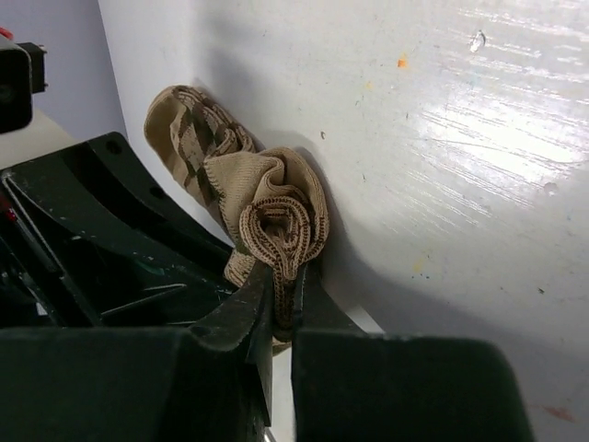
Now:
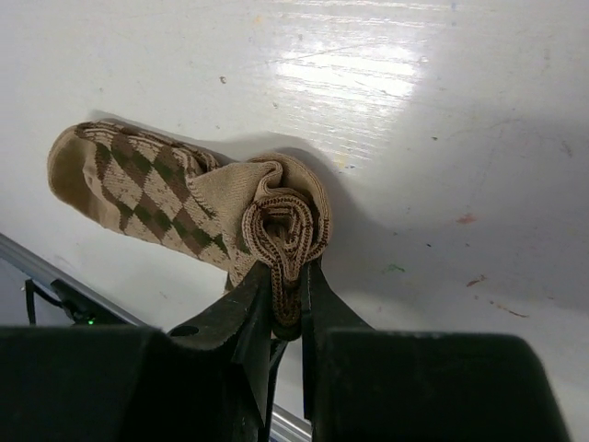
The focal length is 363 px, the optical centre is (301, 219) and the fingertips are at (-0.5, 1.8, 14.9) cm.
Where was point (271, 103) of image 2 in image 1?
[360, 174]
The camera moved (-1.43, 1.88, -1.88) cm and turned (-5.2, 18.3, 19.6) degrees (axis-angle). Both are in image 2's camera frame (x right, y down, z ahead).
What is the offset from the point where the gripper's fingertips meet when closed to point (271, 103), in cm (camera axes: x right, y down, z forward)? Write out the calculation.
Match in image 1: (360, 174)
Lens distortion: small
Corrected for the turn = (360, 174) rotated by (5.2, -18.3, -19.6) degrees = (220, 142)
Parallax in x = 220 − 271 = -51 px
Pixels from centre = 220 − 301 = -81 px
Depth = (focal length × move right − pixels from centre × move ahead) ÷ parallax = (363 × (-1.43) − (-81) × (-1.88)) ÷ (-51) = (-519.09 − 152.28) ÷ (-51) = -671.37 ÷ (-51) = 13.2 cm
Right of the camera = (x − centre x) × depth ÷ focal length = (271 − 301) × 13.2 ÷ 363 = -1.1 cm
Down from the camera = (y − centre y) × depth ÷ focal length = (103 − 219) × 13.2 ÷ 363 = -4.2 cm
Offset = (right, down, depth) − fingertips = (-1.1, -4.2, 13.2) − (-0.5, 1.8, 14.9) = (-0.6, -6.0, -1.7) cm
Between the fingers? no
